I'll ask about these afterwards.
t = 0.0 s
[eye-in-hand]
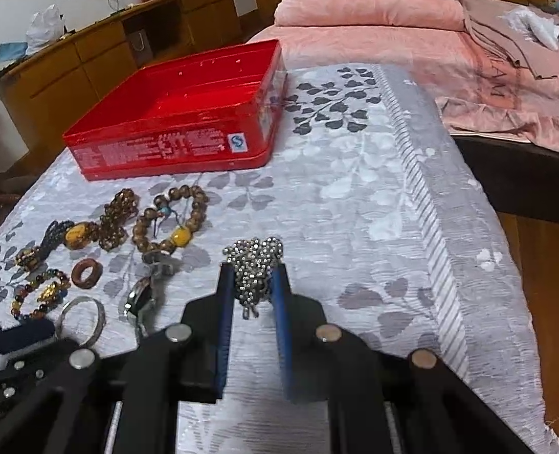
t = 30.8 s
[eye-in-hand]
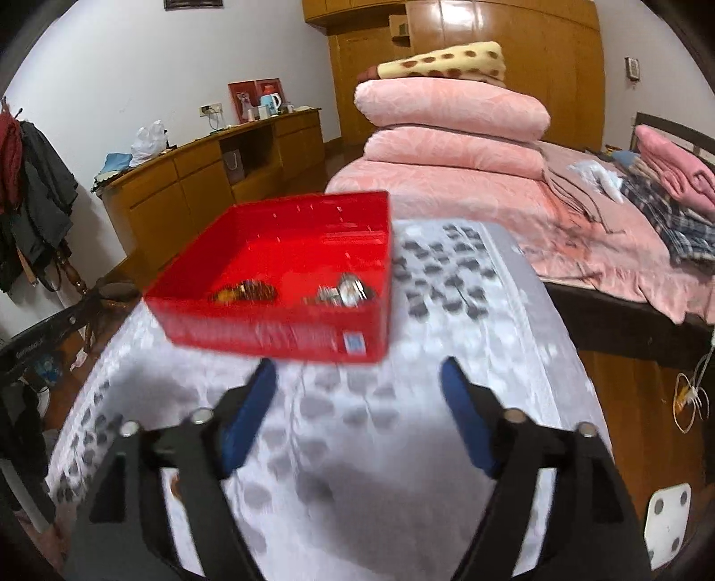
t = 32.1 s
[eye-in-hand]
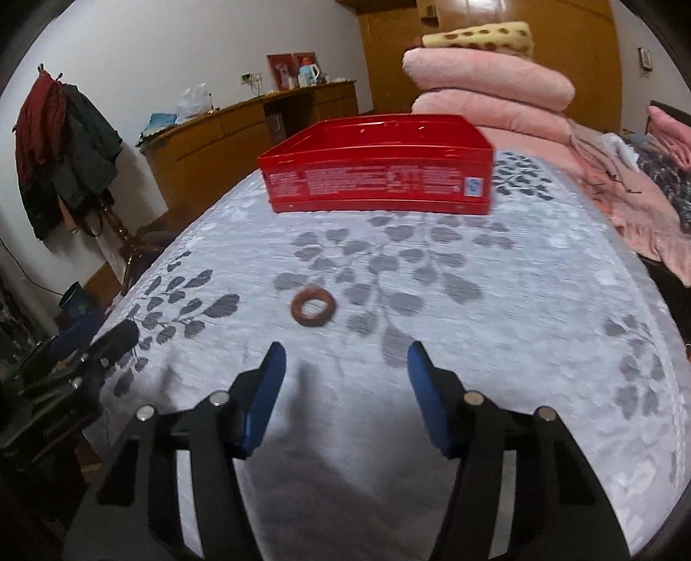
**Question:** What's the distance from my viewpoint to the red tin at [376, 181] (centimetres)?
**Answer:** 24.3 centimeters

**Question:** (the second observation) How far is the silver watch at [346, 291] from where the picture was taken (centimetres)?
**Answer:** 27.5 centimeters

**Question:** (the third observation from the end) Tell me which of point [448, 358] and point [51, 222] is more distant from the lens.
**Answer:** Point [51, 222]

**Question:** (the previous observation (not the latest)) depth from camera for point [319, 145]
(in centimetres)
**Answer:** 257.6 centimeters

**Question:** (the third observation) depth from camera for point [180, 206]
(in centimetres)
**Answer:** 144.9 centimeters

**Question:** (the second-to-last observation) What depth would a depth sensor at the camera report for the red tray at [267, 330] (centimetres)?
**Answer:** 21.1 centimeters

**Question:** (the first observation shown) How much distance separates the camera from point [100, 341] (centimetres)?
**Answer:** 18.9 centimeters

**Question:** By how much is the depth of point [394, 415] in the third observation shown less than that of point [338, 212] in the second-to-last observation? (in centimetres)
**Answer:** 26.4 centimeters

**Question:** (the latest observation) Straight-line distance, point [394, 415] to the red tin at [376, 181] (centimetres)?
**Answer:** 20.6 centimeters

